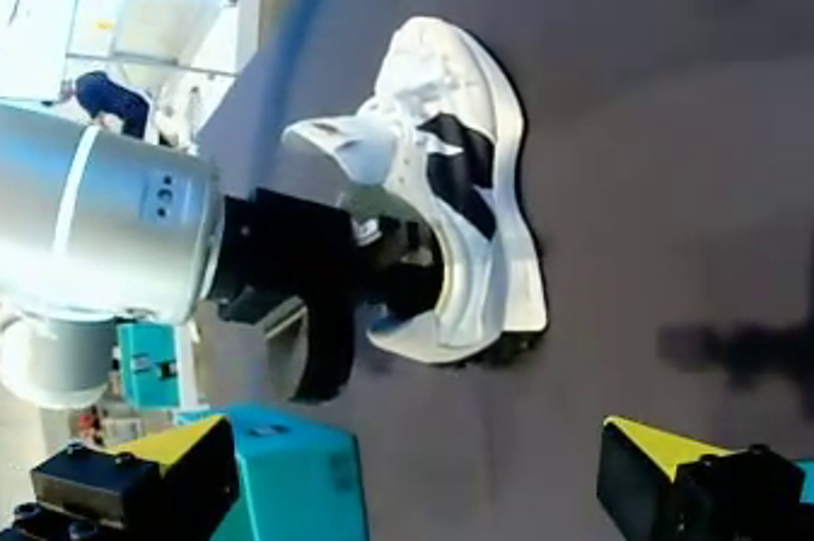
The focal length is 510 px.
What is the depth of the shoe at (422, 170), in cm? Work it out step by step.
Physical size: about 22.0 cm
Opposite edges: (379, 67), (495, 341)
Apparent size = sqrt((495 - 379)^2 + (341 - 67)^2) = 298 px
Distance = focal length * physical size / apparent size = 510 * 22.0 / 298 = 37.7 cm
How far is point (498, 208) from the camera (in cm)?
37.1
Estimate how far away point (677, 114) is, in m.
0.287
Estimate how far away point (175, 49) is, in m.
3.984
